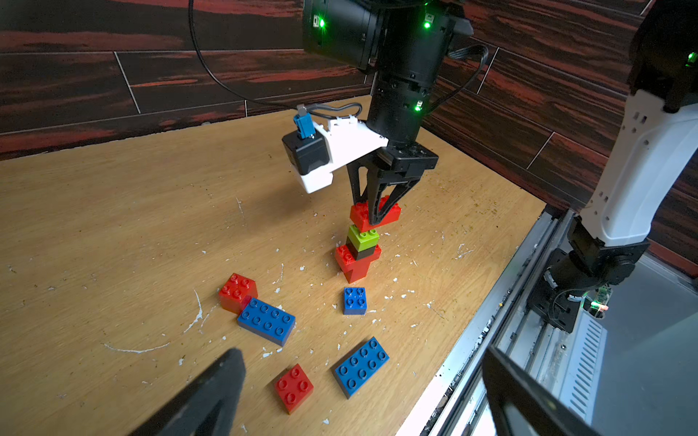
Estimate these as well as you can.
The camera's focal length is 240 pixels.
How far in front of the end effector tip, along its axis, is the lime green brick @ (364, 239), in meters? The lime green brick @ (364, 239) is 0.213 m ahead.
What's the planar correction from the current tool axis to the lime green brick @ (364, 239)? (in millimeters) In the tool frame, pointing the fingers straight at the lime green brick @ (364, 239) calls for a shift of 11 mm to the right and 79 mm down.
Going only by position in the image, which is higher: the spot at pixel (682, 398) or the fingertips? In the image, the fingertips appear higher than the spot at pixel (682, 398).
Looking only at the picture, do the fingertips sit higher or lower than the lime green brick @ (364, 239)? In the picture, the fingertips appear lower than the lime green brick @ (364, 239).
